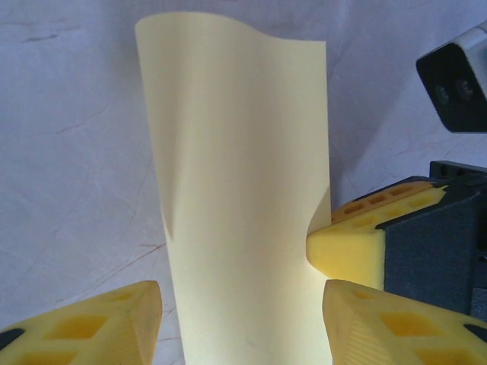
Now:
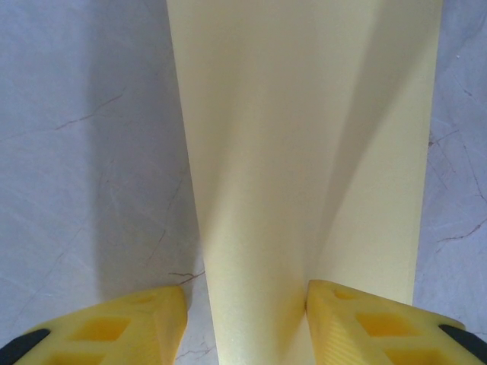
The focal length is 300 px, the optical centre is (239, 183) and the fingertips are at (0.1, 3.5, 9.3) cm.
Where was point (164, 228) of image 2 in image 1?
[135, 208]
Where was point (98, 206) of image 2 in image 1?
[86, 191]
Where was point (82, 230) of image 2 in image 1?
[73, 211]
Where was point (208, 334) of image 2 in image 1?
[169, 296]
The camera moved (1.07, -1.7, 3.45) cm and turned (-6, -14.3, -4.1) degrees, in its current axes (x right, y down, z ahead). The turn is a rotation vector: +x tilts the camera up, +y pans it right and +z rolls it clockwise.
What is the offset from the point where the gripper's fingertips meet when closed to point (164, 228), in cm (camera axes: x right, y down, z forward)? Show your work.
In image 1: (135, 208)
Lens distortion: small
Without the rotation = (135, 208) rotated by (6, 14.3, 4.1) degrees = (214, 171)
Parallax in y = 171 - 228 = -57 px
Pixels from centre = 171 - 183 = -12 px
Depth = (focal length × move down - pixels from centre × move ahead) / parallax = (300 × (-1.7) - (-12) × 3.45) / (-57) = (-510 - (-41.4)) / (-57) = -468.6 / (-57) = 8.2 cm
Right of the camera = (x - centre x) × depth / focal length = (164 - 239) × 8.2 / 300 = -2.0 cm
Down from the camera = (y - centre y) × depth / focal length = (228 - 183) × 8.2 / 300 = 1.2 cm
From the fingertips = (right, down, depth) - fingertips = (-2.0, 1.2, 8.2) - (0.1, 3.5, 9.3) = (-2.1, -2.3, -1.1) cm
Would closing now pinch that exact spot? no
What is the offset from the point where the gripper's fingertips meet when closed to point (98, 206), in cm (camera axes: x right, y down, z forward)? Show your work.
In image 1: (86, 191)
Lens distortion: small
Without the rotation = (86, 191) rotated by (6, 14.3, 4.1) degrees = (172, 153)
Parallax in x = 172 - 98 = 74 px
Pixels from centre = 172 - 239 = -67 px
Depth = (focal length × move right - pixels from centre × move ahead) / parallax = (300 × 1.07 - (-67) × 3.45) / 74 = (321 - (-231.15)) / 74 = 552.15 / 74 = 7.5 cm
Right of the camera = (x - centre x) × depth / focal length = (98 - 239) × 7.5 / 300 = -3.5 cm
Down from the camera = (y - centre y) × depth / focal length = (206 - 183) × 7.5 / 300 = 0.6 cm
From the fingertips = (right, down, depth) - fingertips = (-3.5, 0.6, 7.5) - (0.1, 3.5, 9.3) = (-3.6, -2.9, -1.8) cm
Would closing now pinch that exact spot? no
